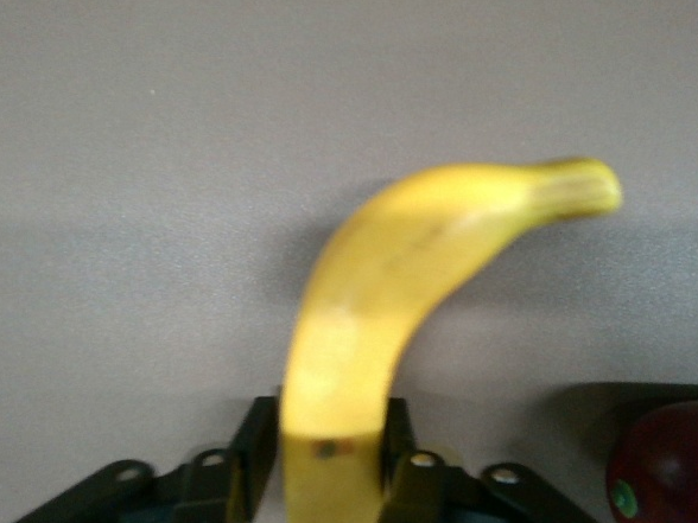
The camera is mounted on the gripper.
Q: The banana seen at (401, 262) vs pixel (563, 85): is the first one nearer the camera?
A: Yes.
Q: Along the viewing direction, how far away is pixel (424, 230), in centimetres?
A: 13.2
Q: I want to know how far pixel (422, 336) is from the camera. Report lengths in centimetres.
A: 16.4
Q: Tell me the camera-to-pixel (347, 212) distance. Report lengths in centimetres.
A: 16.5
